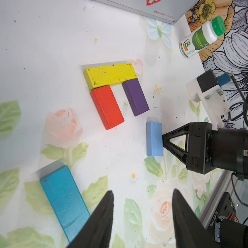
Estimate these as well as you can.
[request] How wide is the small light blue wooden block at (154, 138) where the fingers would close on it?
(A) 2.1 centimeters
(B) 3.2 centimeters
[reply] B
